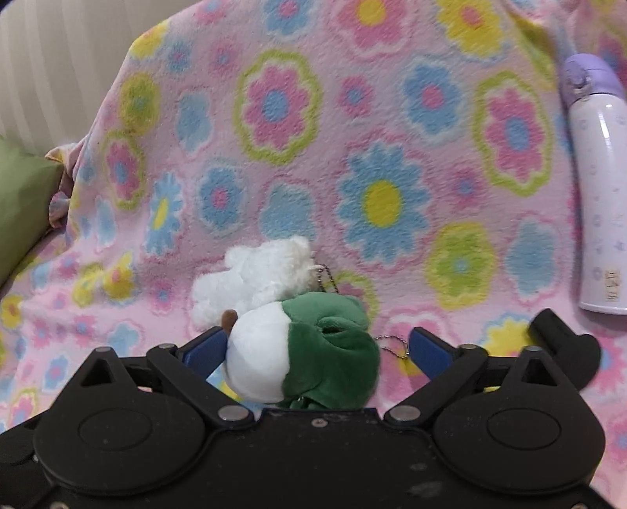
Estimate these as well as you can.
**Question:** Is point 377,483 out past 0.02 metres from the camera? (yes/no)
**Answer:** Yes.

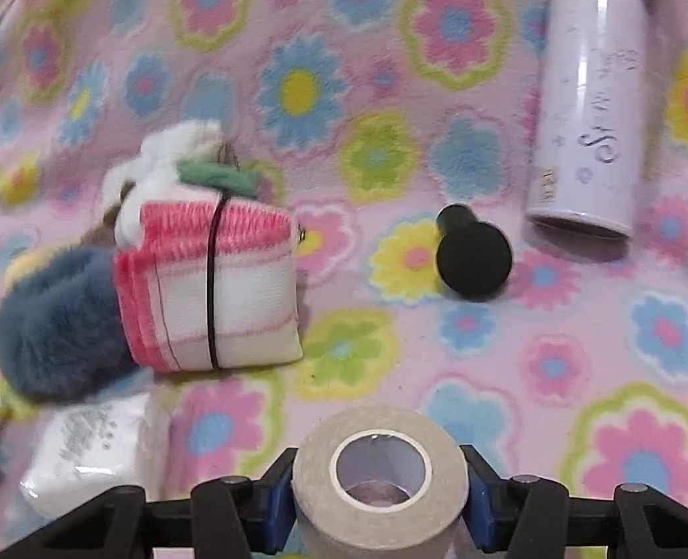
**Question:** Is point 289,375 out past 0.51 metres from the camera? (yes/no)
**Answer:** No.

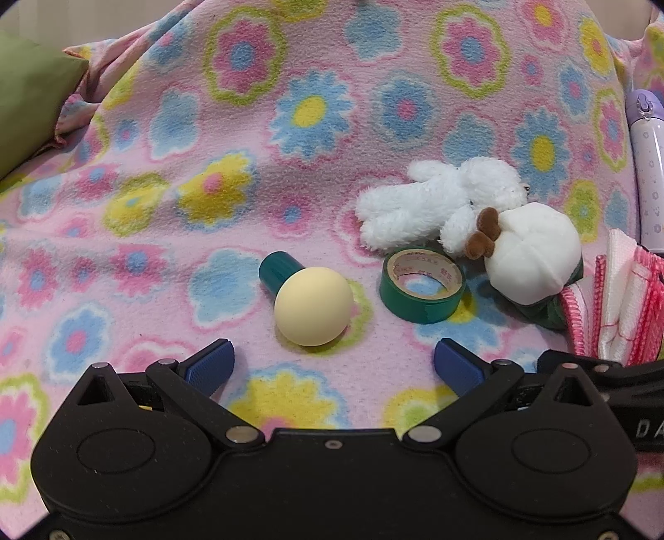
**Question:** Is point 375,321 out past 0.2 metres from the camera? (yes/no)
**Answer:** No.

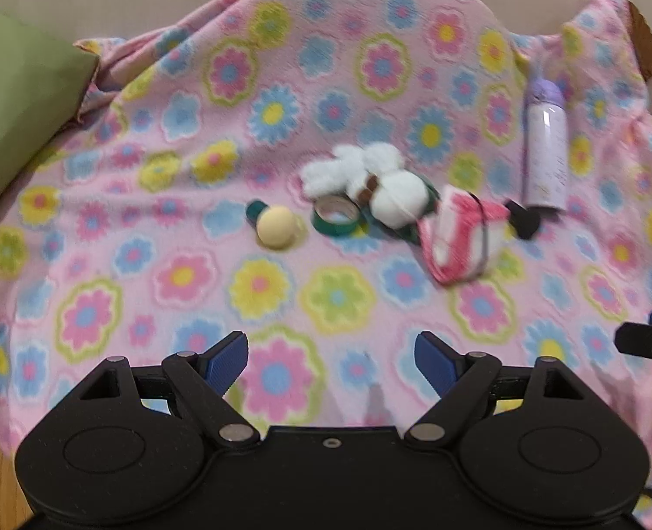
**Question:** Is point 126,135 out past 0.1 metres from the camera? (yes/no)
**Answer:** Yes.

